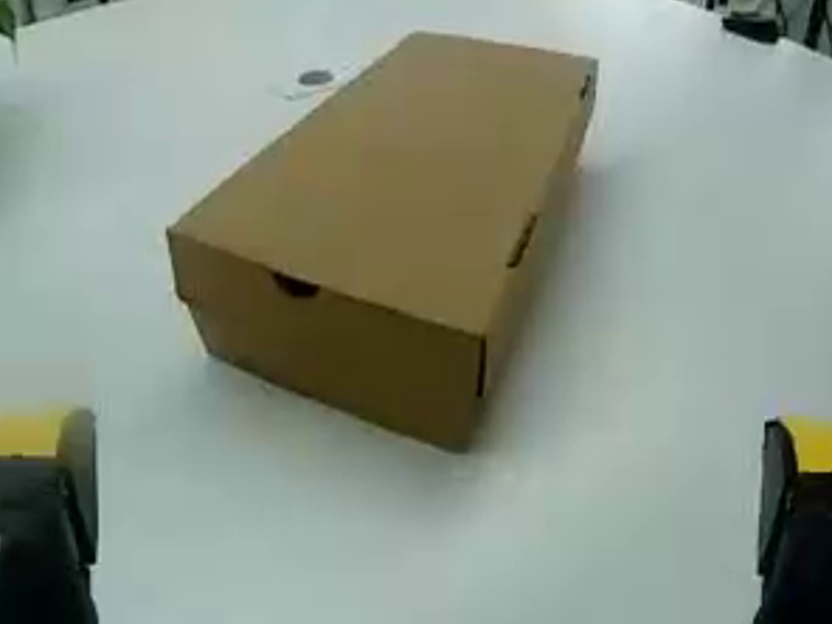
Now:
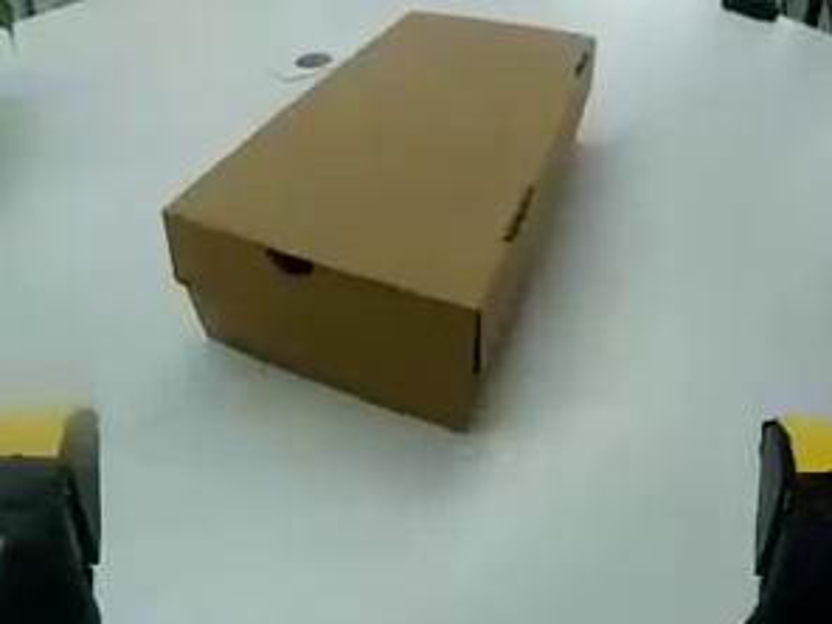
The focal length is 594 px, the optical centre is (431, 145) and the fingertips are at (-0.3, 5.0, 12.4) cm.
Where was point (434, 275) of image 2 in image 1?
[437, 300]
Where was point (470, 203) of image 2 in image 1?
[473, 228]
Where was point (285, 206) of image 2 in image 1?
[288, 227]
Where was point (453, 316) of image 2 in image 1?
[456, 341]
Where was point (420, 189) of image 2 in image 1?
[427, 212]
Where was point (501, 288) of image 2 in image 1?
[505, 313]
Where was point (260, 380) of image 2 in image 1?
[261, 398]
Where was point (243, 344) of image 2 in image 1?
[245, 363]
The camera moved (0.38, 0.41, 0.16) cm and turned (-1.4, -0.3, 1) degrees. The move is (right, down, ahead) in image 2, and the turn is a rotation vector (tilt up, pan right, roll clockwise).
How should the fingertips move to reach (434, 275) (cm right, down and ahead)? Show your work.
In image 1: (437, 300)
Lens distortion: too large to triangulate
Estimated depth ≈ 22.3 cm
Right of the camera = (x - centre x) * depth / focal length = (434 - 431) * 22.3 / 594 = 0.1 cm
Down from the camera = (y - centre y) * depth / focal length = (275 - 145) * 22.3 / 594 = 4.9 cm
From the fingertips = (right, down, depth) - fingertips = (0.1, 4.9, 22.3) - (-0.3, 5.0, 12.4) = (0.4, -0.1, 9.9) cm
Between the fingers? no
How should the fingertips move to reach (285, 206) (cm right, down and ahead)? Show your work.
In image 1: (288, 227)
Lens distortion: small
With the camera's turn undone = (288, 227) rotated by (1.4, 0.3, -1) degrees = (293, 215)
Disparity in y = 215 - 206 = 9 px, too small to triangulate
Estimated depth ≈ 26.0 cm
Right of the camera ≈ -6.6 cm
Down from the camera ≈ 2.7 cm
From the fingertips = (right, down, depth) - fingertips = (-6.6, 2.7, 26.0) - (-0.3, 5.0, 12.4) = (-6.3, -2.3, 13.6) cm
Between the fingers? no
